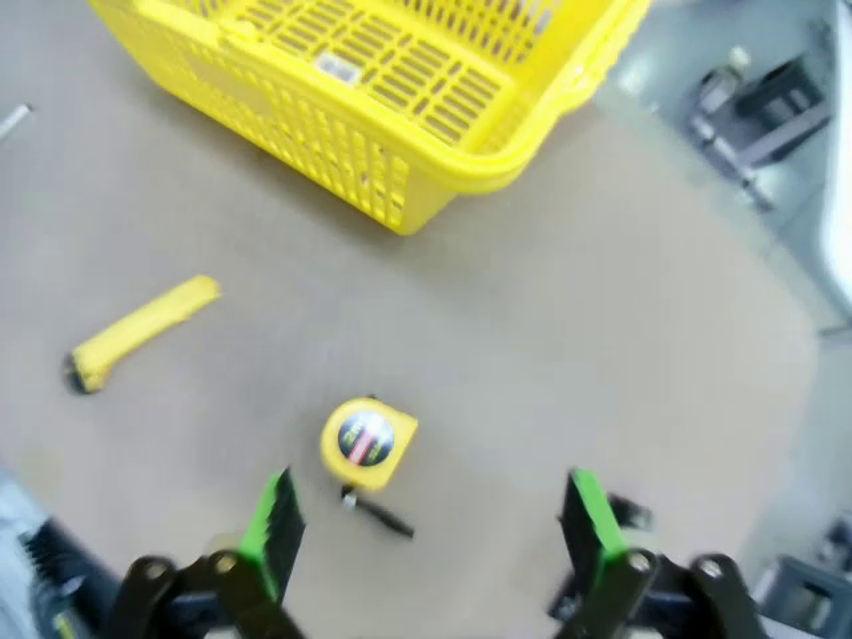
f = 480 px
Between the basket and the tape measure, the one closer to the camera is the basket.
The width across the tape measure works out to six centimetres.
